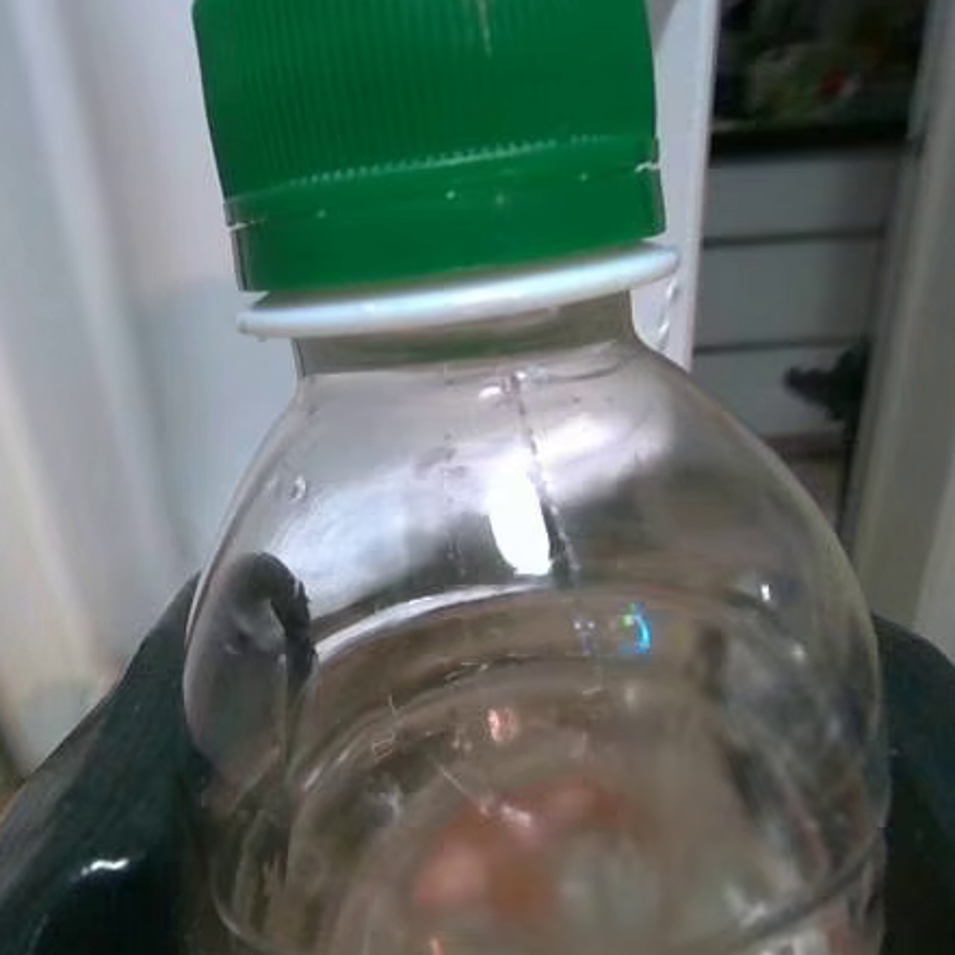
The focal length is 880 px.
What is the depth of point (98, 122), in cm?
28.1
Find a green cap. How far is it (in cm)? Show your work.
Location: (403, 137)
Edges: (215, 146), (652, 116)
Size in the image = √((652 - 215)² + (146 - 116)²) = 438 px
Real size ≈ 3.1 cm
Distance = focal length × real size / size in the image = 880 × 3.1 / 438 = 6.2 cm
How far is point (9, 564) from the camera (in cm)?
26.7
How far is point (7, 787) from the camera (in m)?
0.31
